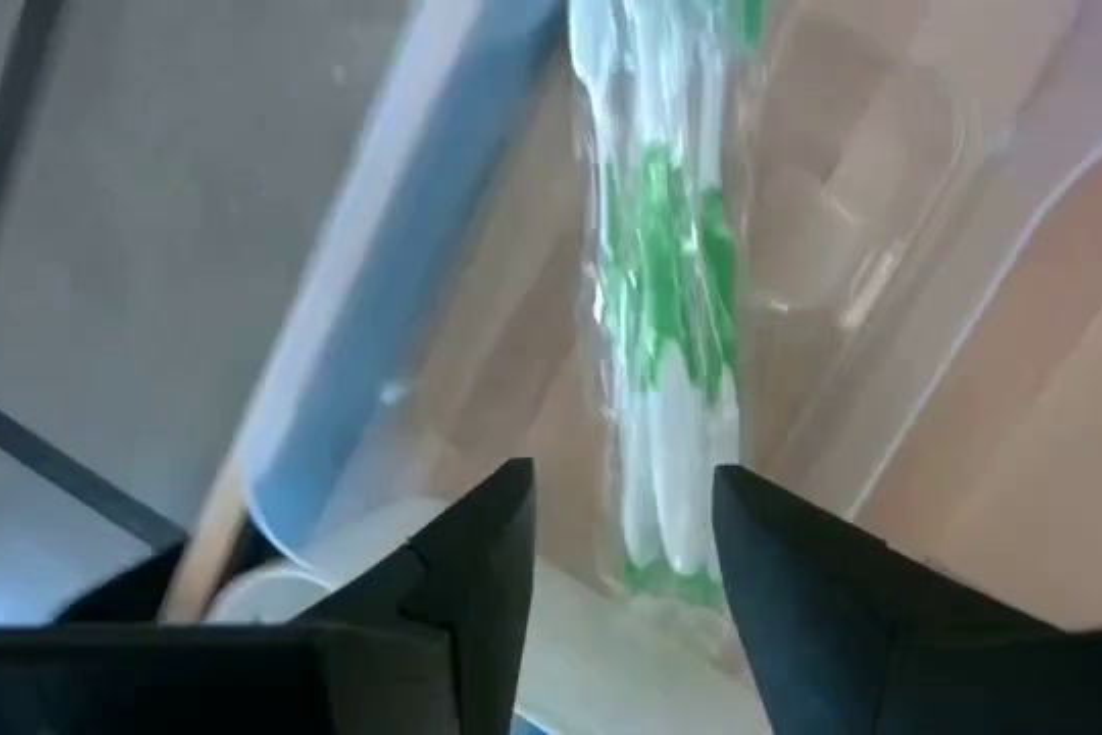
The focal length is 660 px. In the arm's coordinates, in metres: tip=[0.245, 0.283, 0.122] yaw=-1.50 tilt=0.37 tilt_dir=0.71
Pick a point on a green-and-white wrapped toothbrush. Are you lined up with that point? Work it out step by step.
Green-and-white wrapped toothbrush: pixel (666, 348)
Where the gripper would land: (661, 433)
Gap right in the picture ≈ 0.002 m
Gap up in the picture ≈ 0.022 m
Picture right, in the arm's axes = (cos(yaw), sin(yaw)) = (cos(-1.50), sin(-1.50)) = (0.071, -0.997)
Picture up, in the arm's axes = (-sin(yaw), cos(yaw)) = (0.997, 0.071)
Move = gap right · picture right + gap up · picture up = 0.002 · (0.071, -0.997) + 0.022 · (0.997, 0.071) = (0.022, 0.000) m
New position = tip + move = (0.245, 0.283) + (0.022, 0.000) = (0.267, 0.283) m
Distance to move = √(0.022² + 0.000²) = 0.022 m
Lined up (within 0.02 m)? 0.022 ≥ 0.02, so no
